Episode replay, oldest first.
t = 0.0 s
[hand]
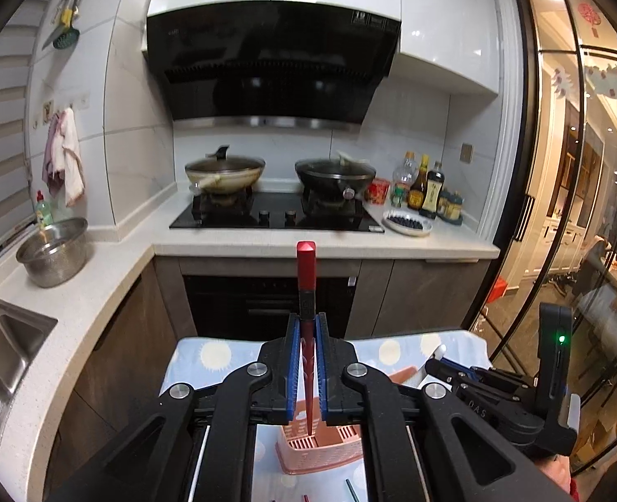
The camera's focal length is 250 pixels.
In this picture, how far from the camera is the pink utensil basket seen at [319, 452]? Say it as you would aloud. twenty-one centimetres
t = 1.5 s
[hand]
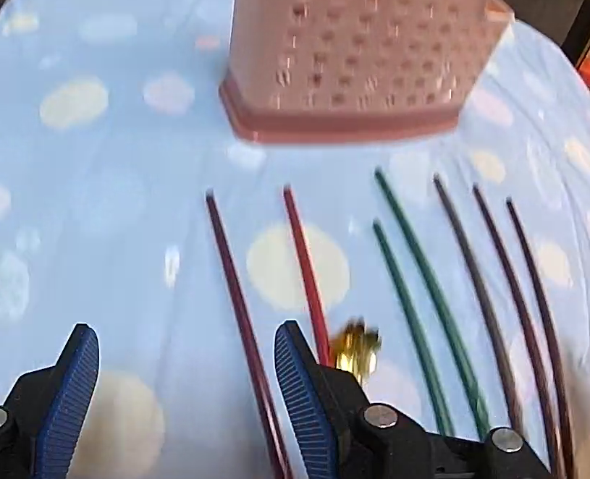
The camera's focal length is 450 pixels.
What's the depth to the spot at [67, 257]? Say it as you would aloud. twenty centimetres
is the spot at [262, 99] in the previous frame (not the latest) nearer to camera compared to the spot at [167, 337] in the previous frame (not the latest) no
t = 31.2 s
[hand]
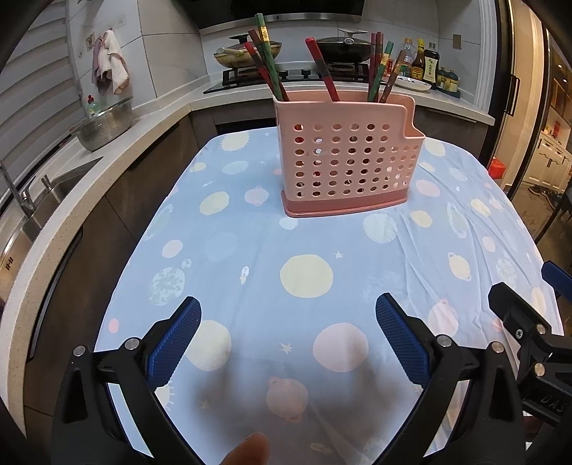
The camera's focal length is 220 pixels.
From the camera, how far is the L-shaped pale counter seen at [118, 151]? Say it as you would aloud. forty-two centimetres
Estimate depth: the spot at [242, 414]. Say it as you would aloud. thirteen centimetres
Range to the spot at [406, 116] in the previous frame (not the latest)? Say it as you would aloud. twenty-nine centimetres
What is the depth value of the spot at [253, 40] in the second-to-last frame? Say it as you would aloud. twenty-two centimetres
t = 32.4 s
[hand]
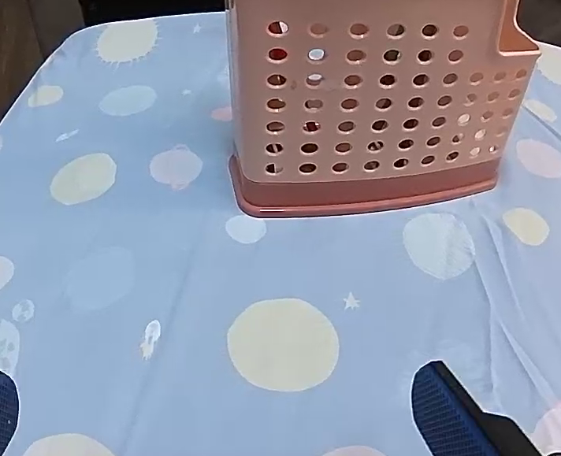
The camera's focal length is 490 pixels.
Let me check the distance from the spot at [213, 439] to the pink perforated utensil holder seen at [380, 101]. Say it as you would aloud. eighteen centimetres
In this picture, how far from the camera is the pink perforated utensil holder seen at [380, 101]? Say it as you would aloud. twenty-five centimetres
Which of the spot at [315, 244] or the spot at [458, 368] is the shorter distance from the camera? the spot at [458, 368]
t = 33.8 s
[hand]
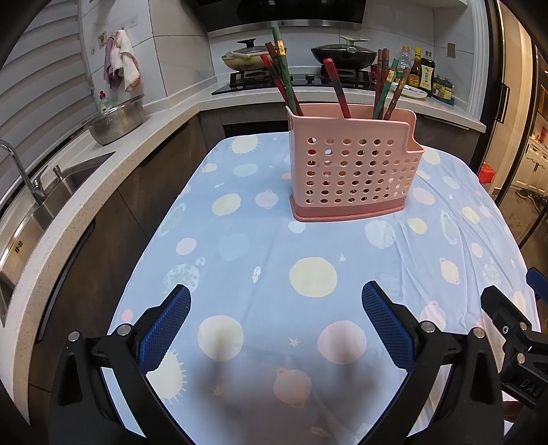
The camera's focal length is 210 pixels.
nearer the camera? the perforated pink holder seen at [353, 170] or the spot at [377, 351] the spot at [377, 351]
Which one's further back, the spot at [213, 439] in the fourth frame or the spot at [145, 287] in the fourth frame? the spot at [145, 287] in the fourth frame
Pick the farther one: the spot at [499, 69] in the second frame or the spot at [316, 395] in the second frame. the spot at [499, 69] in the second frame
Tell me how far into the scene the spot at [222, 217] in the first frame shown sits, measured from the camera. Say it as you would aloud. eighty-seven centimetres
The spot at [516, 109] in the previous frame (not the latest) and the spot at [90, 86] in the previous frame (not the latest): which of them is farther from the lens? the spot at [90, 86] in the previous frame (not the latest)
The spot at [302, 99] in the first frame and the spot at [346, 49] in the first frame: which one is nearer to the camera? the spot at [346, 49] in the first frame
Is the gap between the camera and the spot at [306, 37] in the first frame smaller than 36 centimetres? no
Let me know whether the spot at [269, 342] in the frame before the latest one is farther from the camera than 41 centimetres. no
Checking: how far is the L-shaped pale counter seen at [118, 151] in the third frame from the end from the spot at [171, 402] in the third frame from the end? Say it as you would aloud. fifty-seven centimetres
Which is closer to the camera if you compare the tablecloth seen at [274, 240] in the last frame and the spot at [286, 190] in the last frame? the tablecloth seen at [274, 240] in the last frame
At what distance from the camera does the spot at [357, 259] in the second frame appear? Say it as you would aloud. twenty-four centimetres
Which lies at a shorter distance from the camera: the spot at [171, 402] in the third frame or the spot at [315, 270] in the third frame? the spot at [171, 402] in the third frame
